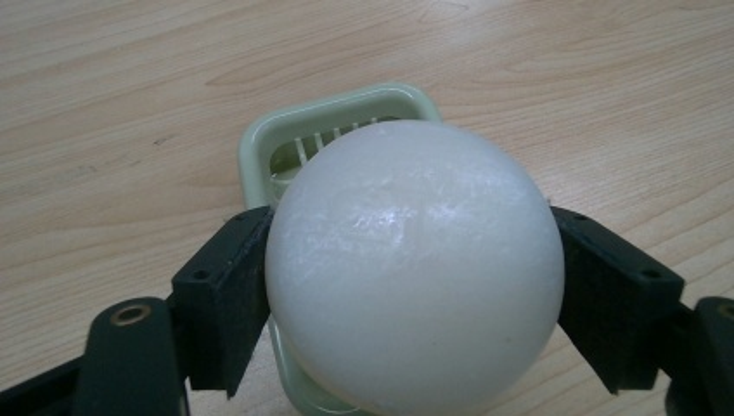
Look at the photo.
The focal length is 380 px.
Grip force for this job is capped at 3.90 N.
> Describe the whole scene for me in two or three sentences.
A smooth, round white object sits between the two dark gripper fingers, close to the camera. Behind it is a pale green dish with rounded corners and a slatted inside. Both are over a light wood-grain surface.
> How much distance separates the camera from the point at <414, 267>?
6.7 cm
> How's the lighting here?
Somewhat dim, with soft highlights
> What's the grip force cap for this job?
The grip force cap is 3.90 N.
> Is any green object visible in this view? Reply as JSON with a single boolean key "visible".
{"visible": true}
